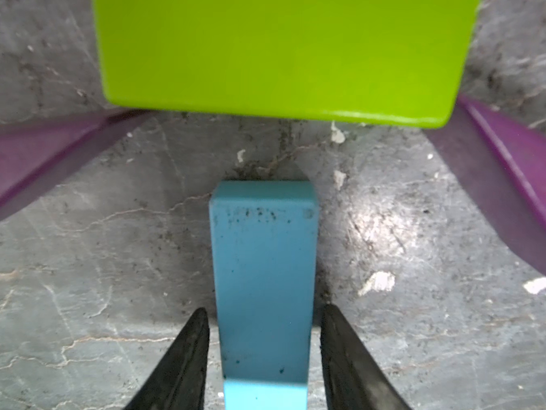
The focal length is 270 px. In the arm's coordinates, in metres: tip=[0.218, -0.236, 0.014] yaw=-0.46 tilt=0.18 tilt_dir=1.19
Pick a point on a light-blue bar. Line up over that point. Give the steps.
Light-blue bar: at (263, 277)
Going straight down, the gripper lands at: (264, 326)
Gap right in the image ~ 0.000 m
Gap up in the image ~ 0.029 m
Image right, in the arm's axes = (cos(yaw), sin(yaw)) = (cos(-0.46), sin(-0.46)) = (0.896, -0.444)
Image up, in the arm's axes = (-sin(yaw), cos(yaw)) = (0.444, 0.896)
Move = gap right * image right + gap up * image up = 0.000 * (0.896, -0.444) + 0.029 * (0.444, 0.896) = (0.013, 0.026) m
Goal = tip + move = (0.218, -0.236) + (0.013, 0.026) = (0.231, -0.210) m
Distance to move = sqrt(0.013**2 + 0.026**2) = 0.029 m
Lined up already (within 0.02 m)? 0.029 >= 0.02, so no
